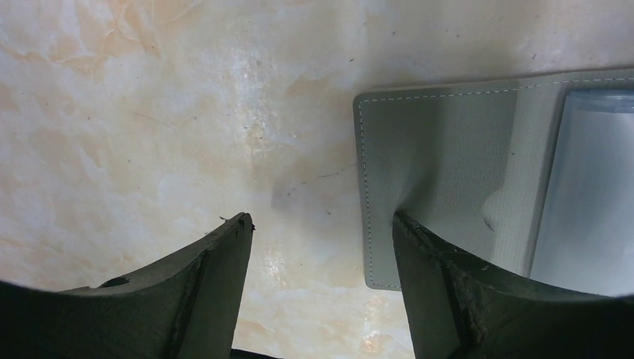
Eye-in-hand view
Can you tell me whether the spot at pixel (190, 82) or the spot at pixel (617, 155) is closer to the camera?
The spot at pixel (617, 155)
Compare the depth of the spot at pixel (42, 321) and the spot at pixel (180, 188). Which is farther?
The spot at pixel (180, 188)
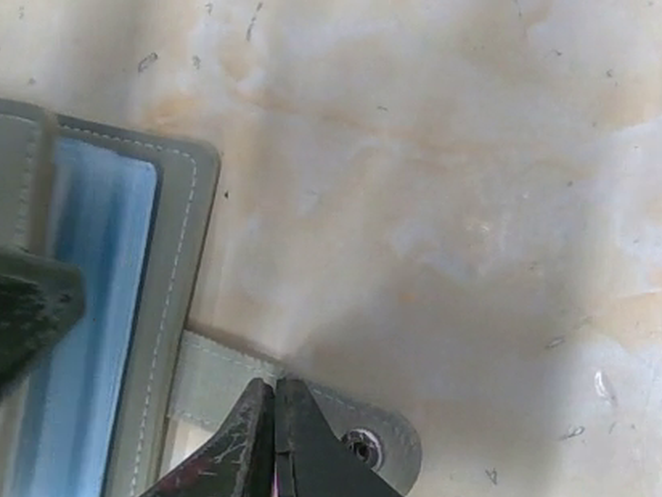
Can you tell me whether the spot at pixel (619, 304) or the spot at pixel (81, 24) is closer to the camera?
The spot at pixel (619, 304)
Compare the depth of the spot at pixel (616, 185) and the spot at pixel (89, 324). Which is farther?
The spot at pixel (89, 324)
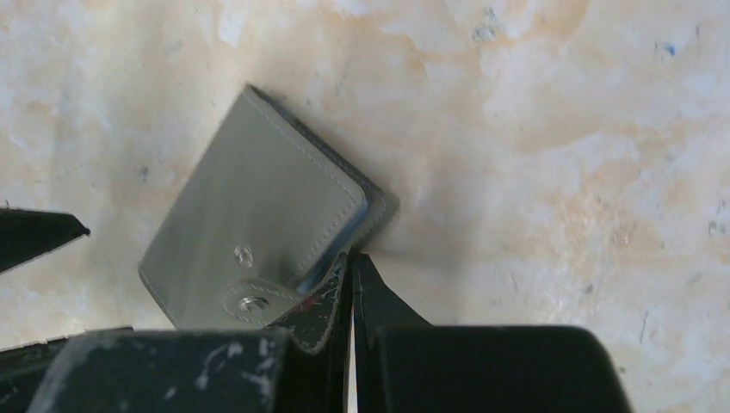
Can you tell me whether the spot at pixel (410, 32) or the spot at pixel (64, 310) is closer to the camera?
The spot at pixel (410, 32)
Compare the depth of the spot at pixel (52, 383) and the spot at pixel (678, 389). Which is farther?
The spot at pixel (678, 389)
